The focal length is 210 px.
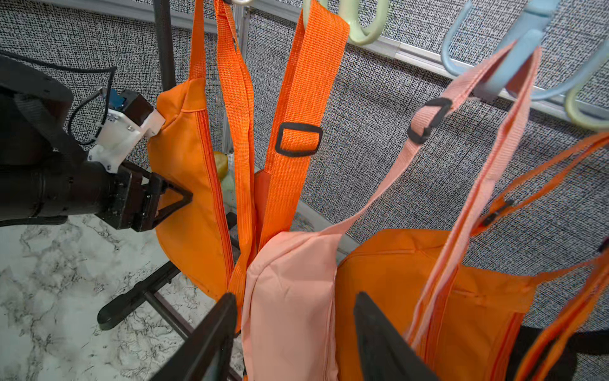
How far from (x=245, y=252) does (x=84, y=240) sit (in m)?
0.448

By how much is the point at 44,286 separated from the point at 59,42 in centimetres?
43.0

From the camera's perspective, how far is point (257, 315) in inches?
9.43

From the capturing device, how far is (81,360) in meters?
0.321

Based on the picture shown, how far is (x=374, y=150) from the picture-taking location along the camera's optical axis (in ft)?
1.901

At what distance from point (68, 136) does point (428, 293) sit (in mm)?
311

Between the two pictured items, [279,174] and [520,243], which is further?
[520,243]

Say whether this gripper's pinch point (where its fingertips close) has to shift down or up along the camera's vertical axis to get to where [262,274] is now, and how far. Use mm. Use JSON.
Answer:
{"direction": "down", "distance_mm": 37}

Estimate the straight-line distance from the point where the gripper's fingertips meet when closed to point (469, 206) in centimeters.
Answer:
12.6

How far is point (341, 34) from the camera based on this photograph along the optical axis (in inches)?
6.70

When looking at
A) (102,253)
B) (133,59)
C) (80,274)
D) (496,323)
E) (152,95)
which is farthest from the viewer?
(152,95)

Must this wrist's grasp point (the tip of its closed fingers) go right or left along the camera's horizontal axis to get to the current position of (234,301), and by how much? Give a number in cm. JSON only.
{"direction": "left", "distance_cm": 2.6}

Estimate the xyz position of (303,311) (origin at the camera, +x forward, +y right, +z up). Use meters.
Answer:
(0.228, 0.006, -0.126)

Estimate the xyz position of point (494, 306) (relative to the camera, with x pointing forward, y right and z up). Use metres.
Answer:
(0.214, 0.199, -0.113)

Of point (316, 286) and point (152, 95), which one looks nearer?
point (316, 286)

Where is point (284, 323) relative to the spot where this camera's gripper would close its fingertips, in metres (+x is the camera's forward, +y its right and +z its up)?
(0.136, -0.015, -0.089)

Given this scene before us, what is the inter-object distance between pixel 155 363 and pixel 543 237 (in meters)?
0.758

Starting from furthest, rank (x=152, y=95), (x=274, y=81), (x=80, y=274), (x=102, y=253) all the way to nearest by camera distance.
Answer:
(x=274, y=81) > (x=152, y=95) > (x=102, y=253) > (x=80, y=274)

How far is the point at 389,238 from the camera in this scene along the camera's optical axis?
0.897 ft

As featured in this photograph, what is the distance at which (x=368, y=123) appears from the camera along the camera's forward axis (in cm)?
56.4

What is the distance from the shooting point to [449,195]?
0.513 m

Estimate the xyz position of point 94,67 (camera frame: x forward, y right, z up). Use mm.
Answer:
(472, -450, 245)

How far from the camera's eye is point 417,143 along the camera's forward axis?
0.133 metres

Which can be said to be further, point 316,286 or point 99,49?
point 99,49

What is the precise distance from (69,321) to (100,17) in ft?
1.779

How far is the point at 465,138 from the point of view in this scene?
456 mm

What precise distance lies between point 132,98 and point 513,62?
33.2cm
